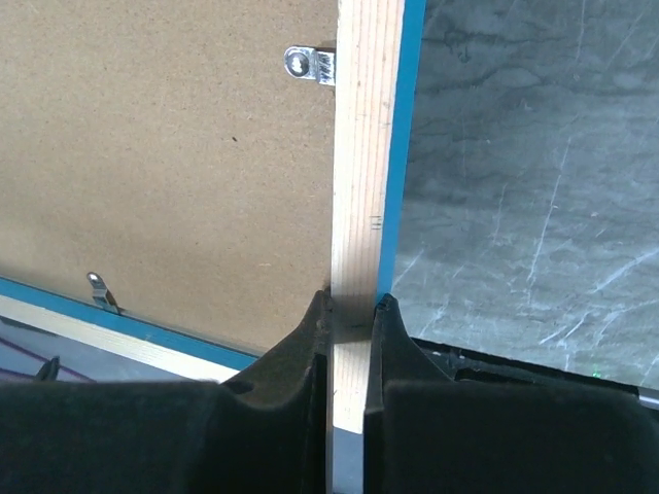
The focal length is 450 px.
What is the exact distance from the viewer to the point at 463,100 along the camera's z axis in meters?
0.18

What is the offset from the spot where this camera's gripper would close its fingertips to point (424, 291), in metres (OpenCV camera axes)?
(0.049, 0.009, 0.121)

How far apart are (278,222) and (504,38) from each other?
107 millimetres

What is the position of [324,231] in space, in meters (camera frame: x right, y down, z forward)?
(-0.001, -0.005, 0.146)

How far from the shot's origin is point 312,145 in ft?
0.44

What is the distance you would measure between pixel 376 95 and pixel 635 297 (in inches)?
8.12

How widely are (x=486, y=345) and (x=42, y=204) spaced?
0.831 feet

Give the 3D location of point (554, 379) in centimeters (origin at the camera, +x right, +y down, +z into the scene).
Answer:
(15.3, 9.0, 28.8)

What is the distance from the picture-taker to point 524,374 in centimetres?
29.5

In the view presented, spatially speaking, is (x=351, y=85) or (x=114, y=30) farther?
(x=114, y=30)

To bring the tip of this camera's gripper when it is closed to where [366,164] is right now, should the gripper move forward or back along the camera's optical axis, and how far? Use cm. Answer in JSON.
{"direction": "back", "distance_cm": 4.4}

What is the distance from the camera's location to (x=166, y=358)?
0.642ft

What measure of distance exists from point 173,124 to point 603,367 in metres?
0.28

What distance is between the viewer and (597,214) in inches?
7.66

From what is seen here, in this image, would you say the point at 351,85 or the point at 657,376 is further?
the point at 657,376

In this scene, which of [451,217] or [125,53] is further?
[451,217]

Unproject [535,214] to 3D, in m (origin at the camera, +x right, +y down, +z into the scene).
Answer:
(0.100, -0.016, 0.206)

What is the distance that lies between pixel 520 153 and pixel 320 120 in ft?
0.34

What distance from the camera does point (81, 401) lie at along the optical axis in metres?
0.04

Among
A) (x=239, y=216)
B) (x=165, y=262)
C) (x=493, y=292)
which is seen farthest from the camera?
(x=493, y=292)

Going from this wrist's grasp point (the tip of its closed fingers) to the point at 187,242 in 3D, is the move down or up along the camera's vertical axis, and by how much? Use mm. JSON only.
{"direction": "up", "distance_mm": 20}

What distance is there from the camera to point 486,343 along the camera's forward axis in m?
0.29

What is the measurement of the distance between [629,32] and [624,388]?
23.5 centimetres

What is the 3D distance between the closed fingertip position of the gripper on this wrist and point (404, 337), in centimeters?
4.9

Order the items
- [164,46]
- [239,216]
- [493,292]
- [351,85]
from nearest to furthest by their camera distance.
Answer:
[351,85]
[164,46]
[239,216]
[493,292]

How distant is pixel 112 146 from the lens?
0.16 meters

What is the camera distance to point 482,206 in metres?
0.21
